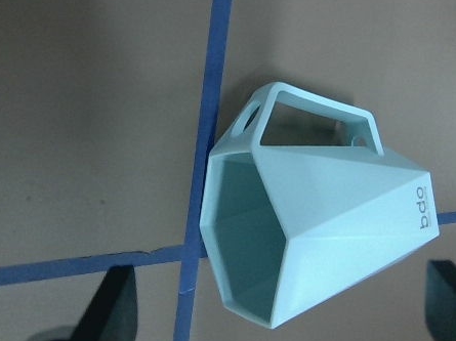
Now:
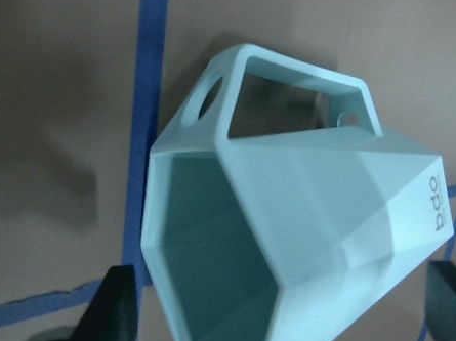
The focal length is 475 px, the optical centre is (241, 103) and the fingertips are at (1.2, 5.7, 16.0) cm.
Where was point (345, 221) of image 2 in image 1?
[340, 207]
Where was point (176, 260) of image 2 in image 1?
[225, 239]
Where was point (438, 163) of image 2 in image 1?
[426, 177]
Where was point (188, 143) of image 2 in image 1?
[233, 148]
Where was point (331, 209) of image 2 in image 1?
[331, 197]
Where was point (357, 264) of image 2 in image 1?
[348, 238]
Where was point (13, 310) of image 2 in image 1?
[111, 260]
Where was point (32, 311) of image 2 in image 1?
[123, 263]
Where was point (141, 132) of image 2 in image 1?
[204, 141]
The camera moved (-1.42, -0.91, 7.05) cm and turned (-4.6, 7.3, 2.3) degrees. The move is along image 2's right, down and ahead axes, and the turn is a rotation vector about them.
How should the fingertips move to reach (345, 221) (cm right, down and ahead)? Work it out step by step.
Same point in image 1: (340, 207)
Lens distortion: small
Corrected for the turn = (340, 207) rotated by (4.6, -7.3, -2.3) degrees = (280, 163)
Shift in x = 280 - 345 = -65 px
Pixels from centre = 280 - 241 = 39 px
Depth = (focal length · move right - pixels from centre · move ahead) / shift = (475 · (-1.42) - 39 · 7.05) / (-65) = (-674.5 - 274.95) / (-65) = -949.45 / (-65) = 14.6 cm
Right of the camera = (x - centre x) · depth / focal length = (345 - 241) · 14.6 / 475 = 3.2 cm
Down from the camera = (y - centre y) · depth / focal length = (221 - 103) · 14.6 / 475 = 3.6 cm
Offset = (right, down, depth) - fingertips = (3.2, 3.6, 14.6) - (1.2, 5.7, 16.0) = (2.0, -2.1, -1.4) cm
Between the fingers? no
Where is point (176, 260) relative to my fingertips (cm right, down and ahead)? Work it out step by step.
Same point in image 1: (225, 239)
Lens distortion: small
Corrected for the turn = (225, 239) rotated by (4.6, -7.3, -2.3) degrees = (169, 202)
Shift in y = 202 - 260 = -58 px
Pixels from centre = 202 - 103 = 99 px
Depth = (focal length · move down - pixels from centre · move ahead) / shift = (475 · (-0.91) - 99 · 7.05) / (-58) = (-432.25 - 697.95) / (-58) = -1130.2 / (-58) = 19.5 cm
Right of the camera = (x - centre x) · depth / focal length = (176 - 241) · 19.5 / 475 = -2.7 cm
Down from the camera = (y - centre y) · depth / focal length = (260 - 103) · 19.5 / 475 = 6.4 cm
Offset = (right, down, depth) - fingertips = (-2.7, 6.4, 19.5) - (1.2, 5.7, 16.0) = (-3.9, 0.7, 3.5) cm
Between the fingers? no
